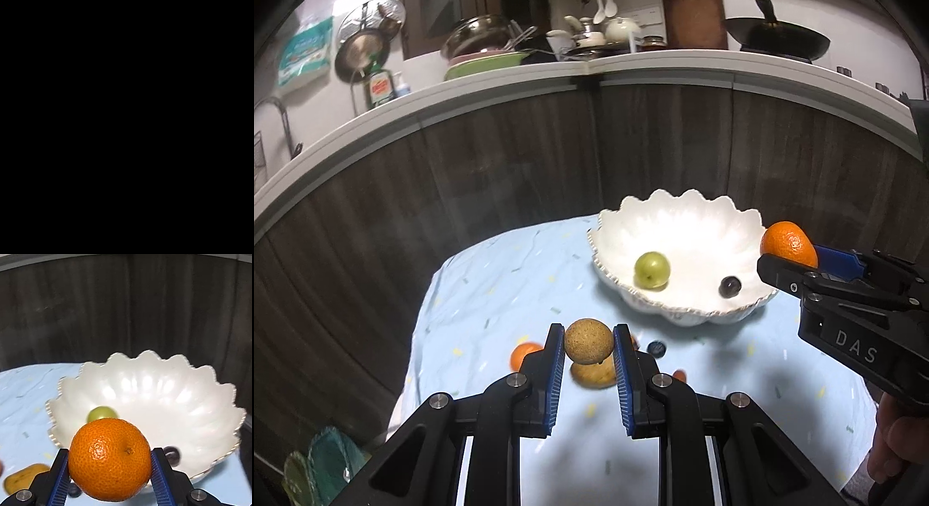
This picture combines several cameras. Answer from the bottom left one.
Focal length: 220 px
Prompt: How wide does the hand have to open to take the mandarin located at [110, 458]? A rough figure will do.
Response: approximately 5 cm

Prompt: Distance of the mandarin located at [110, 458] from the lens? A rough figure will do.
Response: approximately 10 cm

